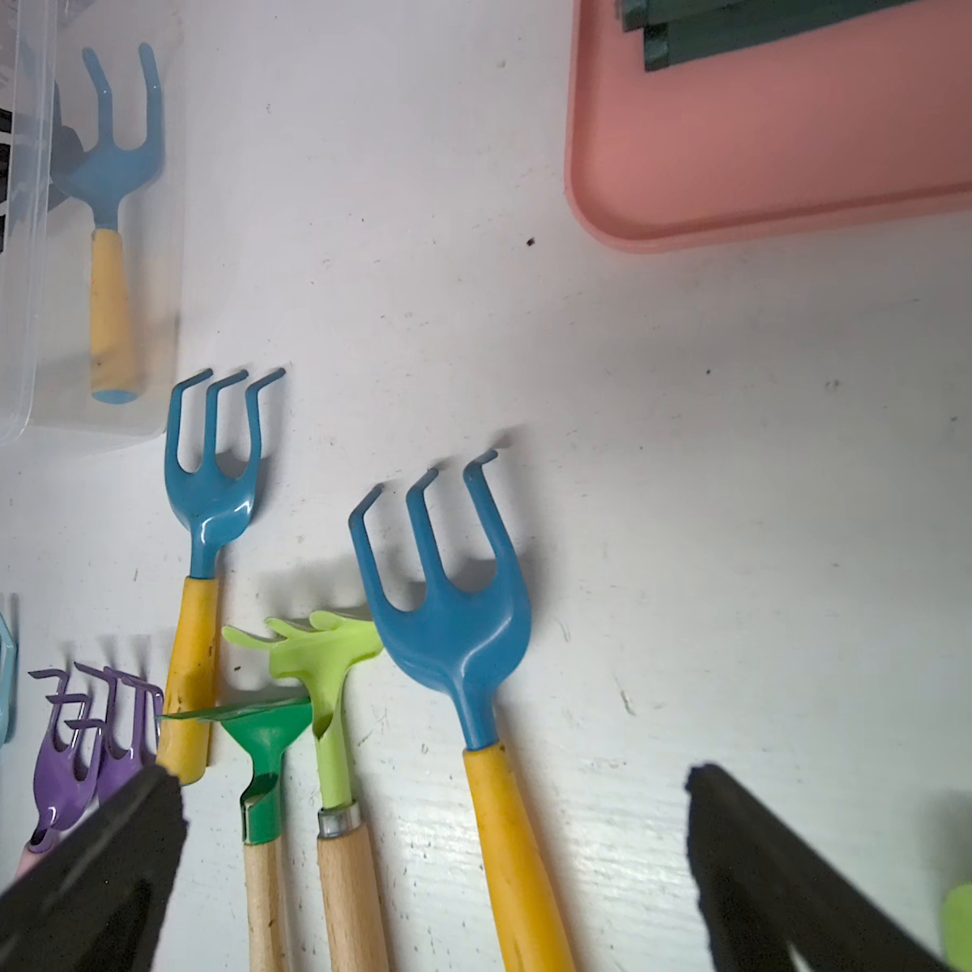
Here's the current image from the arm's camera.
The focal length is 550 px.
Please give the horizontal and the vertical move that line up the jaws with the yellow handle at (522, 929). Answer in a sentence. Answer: In the plane normal to the approach direction, the tool must move to align with the yellow handle at (522, 929) by 3.5 cm right and 13.0 cm down.
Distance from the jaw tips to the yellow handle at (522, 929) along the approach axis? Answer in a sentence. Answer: The along-axis distance from the fingertips to the yellow handle at (522, 929) works out to 4.4 cm.
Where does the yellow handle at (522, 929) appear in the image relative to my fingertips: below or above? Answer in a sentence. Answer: The yellow handle at (522, 929) appears below the fingertips in the image.
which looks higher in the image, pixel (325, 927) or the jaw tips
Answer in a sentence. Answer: The jaw tips are higher in the image.
